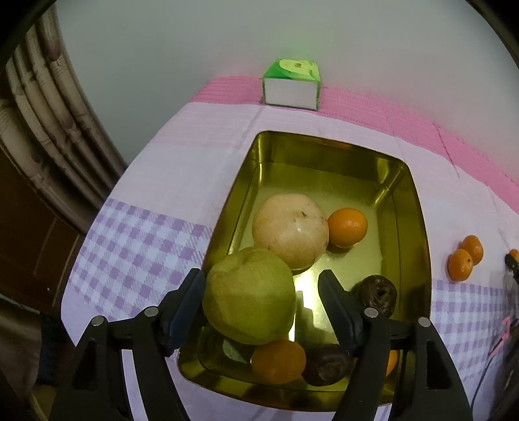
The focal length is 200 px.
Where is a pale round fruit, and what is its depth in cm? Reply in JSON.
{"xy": [289, 224], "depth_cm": 14.4}
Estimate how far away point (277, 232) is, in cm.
14.4
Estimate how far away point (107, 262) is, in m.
0.182
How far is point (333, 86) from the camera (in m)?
0.360
